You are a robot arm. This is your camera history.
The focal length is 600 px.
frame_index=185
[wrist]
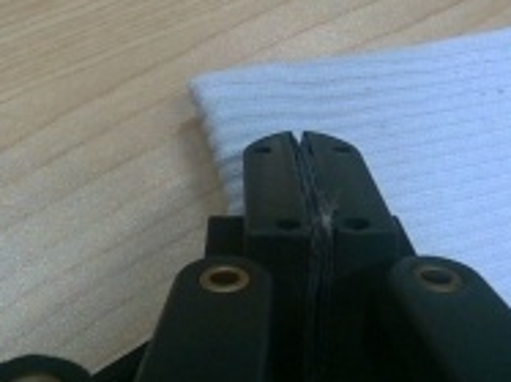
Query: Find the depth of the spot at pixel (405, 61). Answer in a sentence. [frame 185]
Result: The spot at pixel (405, 61) is at a depth of 13.6 cm.
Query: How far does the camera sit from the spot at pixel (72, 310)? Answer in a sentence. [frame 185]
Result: The spot at pixel (72, 310) is at a depth of 10.6 cm.
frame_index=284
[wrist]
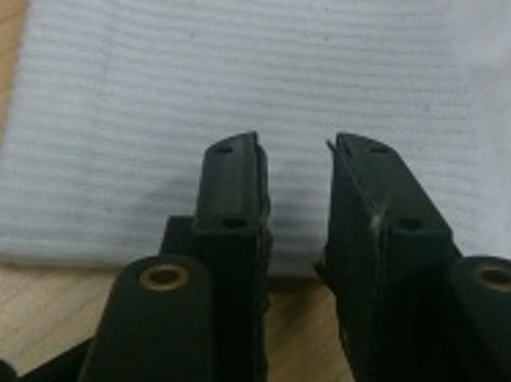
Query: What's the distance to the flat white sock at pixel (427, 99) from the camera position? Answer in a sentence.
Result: As far as I can tell, the flat white sock at pixel (427, 99) is 13.4 cm from the camera.
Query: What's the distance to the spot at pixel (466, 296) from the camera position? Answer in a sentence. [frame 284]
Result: The z-distance from the camera to the spot at pixel (466, 296) is 6.7 cm.
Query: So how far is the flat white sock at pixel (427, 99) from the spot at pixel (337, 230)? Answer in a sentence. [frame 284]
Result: The spot at pixel (337, 230) lies at a distance from the flat white sock at pixel (427, 99) of about 5.6 cm.
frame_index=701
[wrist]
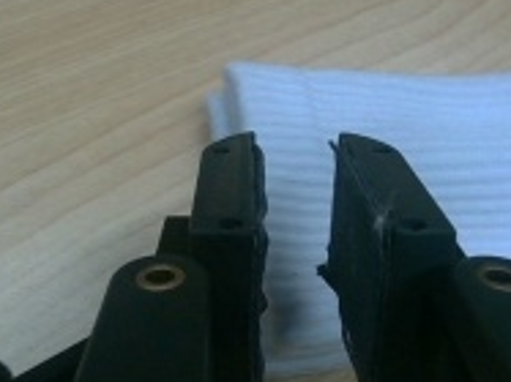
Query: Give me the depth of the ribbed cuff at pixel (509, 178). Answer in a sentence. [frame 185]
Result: Measured from the camera, the ribbed cuff at pixel (509, 178) is 12.6 cm away.
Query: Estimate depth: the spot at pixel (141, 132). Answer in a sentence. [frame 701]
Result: Seen from the camera, the spot at pixel (141, 132) lies at a depth of 15.7 cm.
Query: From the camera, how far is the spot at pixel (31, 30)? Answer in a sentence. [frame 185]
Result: In camera coordinates, the spot at pixel (31, 30) has a depth of 12.8 cm.
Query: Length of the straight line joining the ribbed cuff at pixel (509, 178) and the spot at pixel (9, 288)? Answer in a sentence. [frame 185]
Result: The distance of the ribbed cuff at pixel (509, 178) from the spot at pixel (9, 288) is about 10.2 cm.
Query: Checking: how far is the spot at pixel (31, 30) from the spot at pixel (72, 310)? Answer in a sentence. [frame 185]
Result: The segment joining the spot at pixel (31, 30) and the spot at pixel (72, 310) has a length of 6.3 cm.
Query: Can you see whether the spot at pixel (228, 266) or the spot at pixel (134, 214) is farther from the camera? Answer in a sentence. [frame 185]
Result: Of the spot at pixel (228, 266) and the spot at pixel (134, 214), the more distant from the viewpoint is the spot at pixel (134, 214).
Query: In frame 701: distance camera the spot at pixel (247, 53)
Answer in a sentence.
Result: Seen from the camera, the spot at pixel (247, 53) lies at a depth of 17.3 cm.
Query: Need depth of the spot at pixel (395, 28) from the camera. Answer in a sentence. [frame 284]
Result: The spot at pixel (395, 28) lies at roughly 14.1 cm from the camera.
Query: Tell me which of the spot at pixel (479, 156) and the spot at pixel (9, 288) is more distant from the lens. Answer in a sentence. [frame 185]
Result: Between the spot at pixel (479, 156) and the spot at pixel (9, 288), the one lying at greater depth is the spot at pixel (479, 156).
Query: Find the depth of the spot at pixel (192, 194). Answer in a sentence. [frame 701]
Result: Measured from the camera, the spot at pixel (192, 194) is 14.9 cm away.
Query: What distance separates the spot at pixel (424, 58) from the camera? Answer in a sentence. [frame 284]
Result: The scene depth at the spot at pixel (424, 58) is 13.8 cm.
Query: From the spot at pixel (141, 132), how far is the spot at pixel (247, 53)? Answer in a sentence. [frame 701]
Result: From the spot at pixel (141, 132) to the spot at pixel (247, 53) it is 4.1 cm.
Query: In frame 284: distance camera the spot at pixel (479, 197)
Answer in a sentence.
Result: From where the picture was taken, the spot at pixel (479, 197) is about 12.5 cm away.
